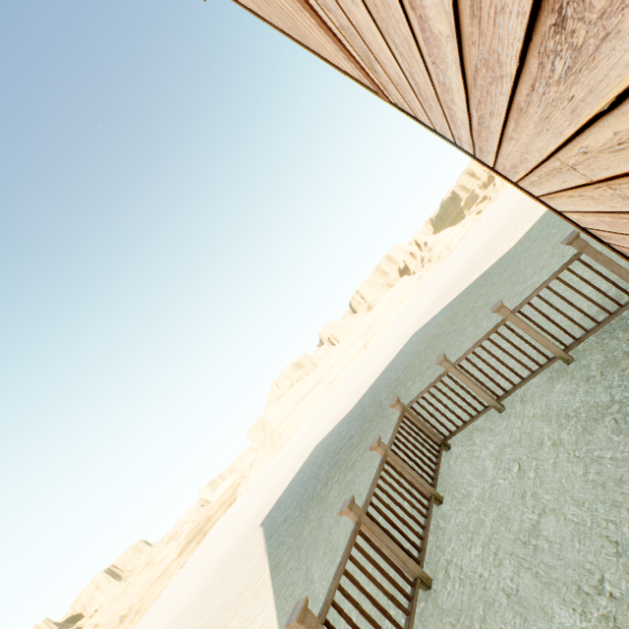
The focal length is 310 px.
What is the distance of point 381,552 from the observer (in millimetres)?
2963

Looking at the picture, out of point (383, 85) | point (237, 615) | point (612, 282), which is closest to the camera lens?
point (383, 85)

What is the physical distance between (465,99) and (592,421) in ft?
9.30

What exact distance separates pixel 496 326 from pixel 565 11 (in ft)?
12.2

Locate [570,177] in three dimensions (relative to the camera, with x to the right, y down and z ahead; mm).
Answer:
(1525, -817, 1873)

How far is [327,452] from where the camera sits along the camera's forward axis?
14711 millimetres

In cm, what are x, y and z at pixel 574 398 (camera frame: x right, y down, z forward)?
(261, 84, 315)

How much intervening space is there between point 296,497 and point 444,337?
8.77 metres

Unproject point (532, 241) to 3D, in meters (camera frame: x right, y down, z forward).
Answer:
(7.24, -2.44, 10.46)

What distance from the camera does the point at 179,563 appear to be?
7350 centimetres

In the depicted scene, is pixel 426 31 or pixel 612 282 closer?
pixel 426 31

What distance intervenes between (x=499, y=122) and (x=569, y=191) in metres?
0.90

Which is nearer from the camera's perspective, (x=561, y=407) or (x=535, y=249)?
(x=561, y=407)

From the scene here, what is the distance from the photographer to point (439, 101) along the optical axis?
2.21 metres

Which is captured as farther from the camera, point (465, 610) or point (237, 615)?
point (237, 615)

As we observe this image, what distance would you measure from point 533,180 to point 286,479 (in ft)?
77.4

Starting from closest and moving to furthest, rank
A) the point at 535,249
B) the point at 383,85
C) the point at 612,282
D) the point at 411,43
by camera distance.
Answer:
1. the point at 411,43
2. the point at 383,85
3. the point at 612,282
4. the point at 535,249

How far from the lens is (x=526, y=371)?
4395 millimetres

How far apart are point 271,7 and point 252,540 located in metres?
18.1

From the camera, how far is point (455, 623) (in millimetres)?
2434

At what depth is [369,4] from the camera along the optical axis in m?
1.38

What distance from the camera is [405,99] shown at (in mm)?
3027

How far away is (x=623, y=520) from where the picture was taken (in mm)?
1964
